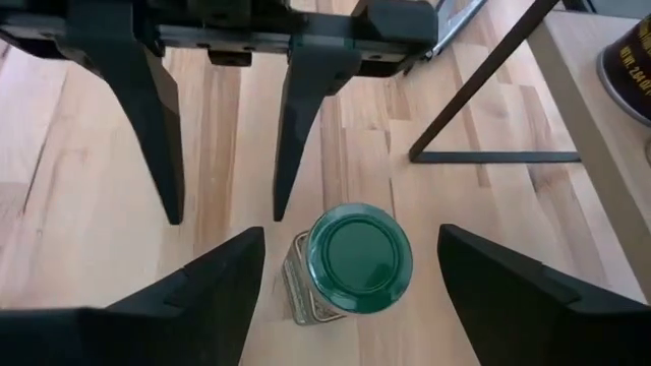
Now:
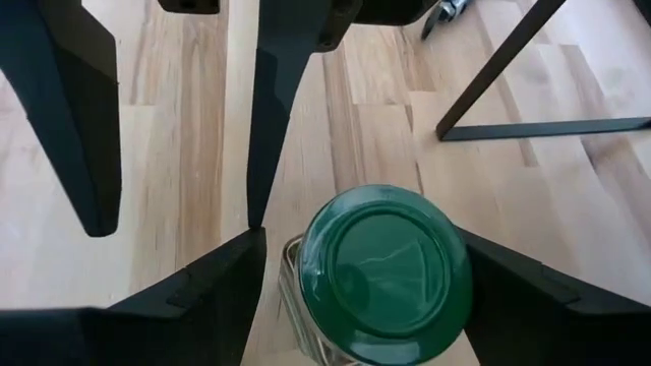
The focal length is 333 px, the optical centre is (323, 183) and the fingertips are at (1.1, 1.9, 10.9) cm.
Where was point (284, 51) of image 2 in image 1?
[302, 107]
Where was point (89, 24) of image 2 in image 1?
[165, 77]
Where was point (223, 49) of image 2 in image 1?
[237, 77]
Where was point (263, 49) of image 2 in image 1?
[288, 105]
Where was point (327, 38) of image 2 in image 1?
[329, 90]
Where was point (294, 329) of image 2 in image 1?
[289, 300]
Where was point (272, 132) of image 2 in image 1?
[291, 162]
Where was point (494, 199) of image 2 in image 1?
[451, 213]
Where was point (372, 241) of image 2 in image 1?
[350, 240]
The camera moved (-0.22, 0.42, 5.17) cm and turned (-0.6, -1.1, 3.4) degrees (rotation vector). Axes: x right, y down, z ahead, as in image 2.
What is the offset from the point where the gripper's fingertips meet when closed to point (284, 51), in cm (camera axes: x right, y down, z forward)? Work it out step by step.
Same point in image 1: (302, 107)
Lens distortion: small
With the camera's turn undone = (302, 107) rotated by (0.6, 1.1, -3.4) degrees = (304, 105)
Disparity in y = 105 - 51 = 54 px
Pixels from centre = 105 - 183 = -78 px
Depth = (focal length × move down - pixels from centre × move ahead) / disparity = (333 × 0.42 - (-78) × 5.17) / 54 = (139.86 - (-403.26)) / 54 = 543.12 / 54 = 10.1 cm
Right of the camera = (x - centre x) × depth / focal length = (284 - 323) × 10.1 / 333 = -1.2 cm
Down from the camera = (y - centre y) × depth / focal length = (51 - 183) × 10.1 / 333 = -4.0 cm
From the fingertips = (right, down, depth) - fingertips = (-1.2, -4.0, 10.1) - (1.1, 1.9, 10.9) = (-2.3, -5.9, -0.8) cm
Between the fingers? no
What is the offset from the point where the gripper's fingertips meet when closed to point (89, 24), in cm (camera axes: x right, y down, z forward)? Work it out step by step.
Same point in image 1: (165, 77)
Lens distortion: small
With the camera's turn undone = (165, 77) rotated by (0.6, 1.1, -3.4) degrees = (166, 83)
Disparity in x = 166 - 89 = 77 px
Pixels from centre = 166 - 323 = -157 px
Depth = (focal length × move right - pixels from centre × move ahead) / disparity = (333 × (-0.22) - (-157) × 5.17) / 77 = (-73.26 - (-811.69)) / 77 = 738.43 / 77 = 9.6 cm
Right of the camera ≈ -6.9 cm
Down from the camera ≈ -4.6 cm
From the fingertips = (right, down, depth) - fingertips = (-6.9, -4.6, 9.6) - (1.1, 1.9, 10.9) = (-8.0, -6.5, -1.3) cm
Between the fingers? no
